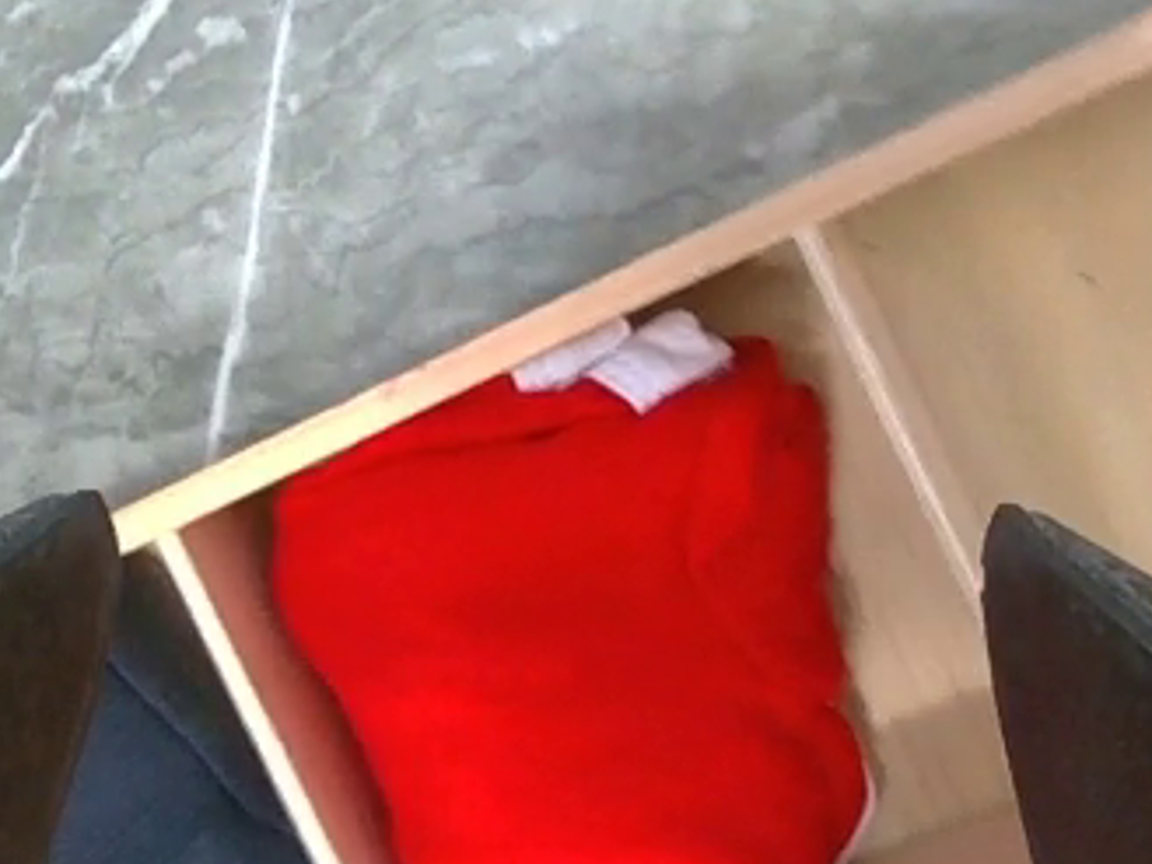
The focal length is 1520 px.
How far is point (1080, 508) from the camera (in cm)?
25.3
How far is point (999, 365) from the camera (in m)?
0.25
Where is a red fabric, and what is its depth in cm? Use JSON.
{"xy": [551, 557], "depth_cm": 22.5}
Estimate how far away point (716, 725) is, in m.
0.23
